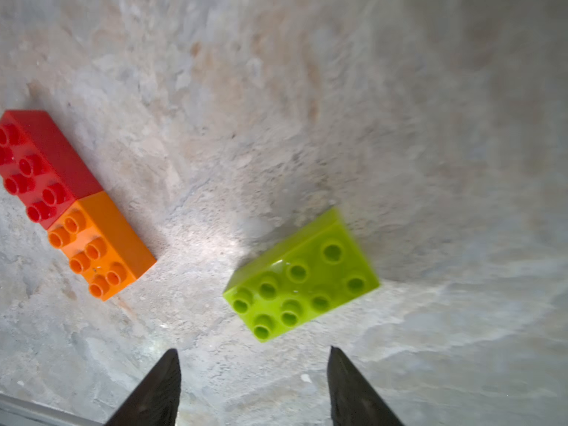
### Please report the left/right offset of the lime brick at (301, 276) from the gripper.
Right: 0.021 metres

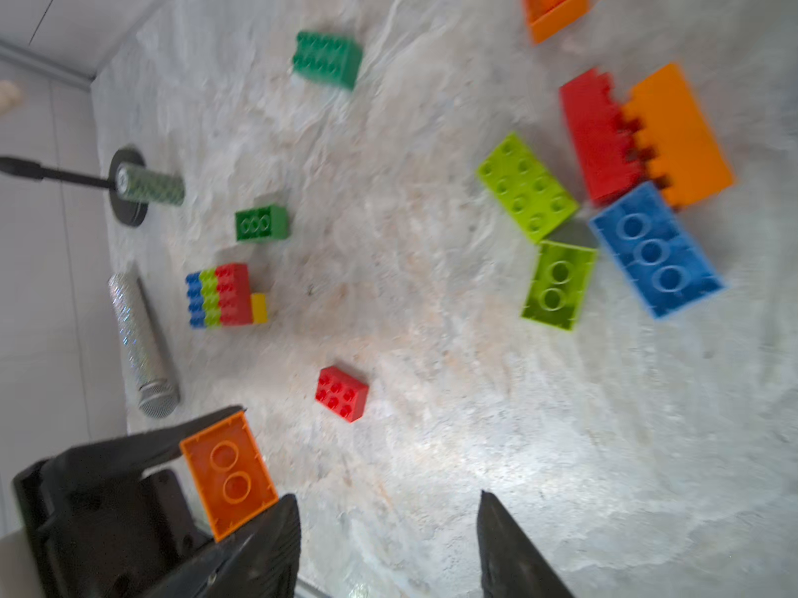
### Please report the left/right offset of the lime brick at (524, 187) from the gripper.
Right: 0.089 metres

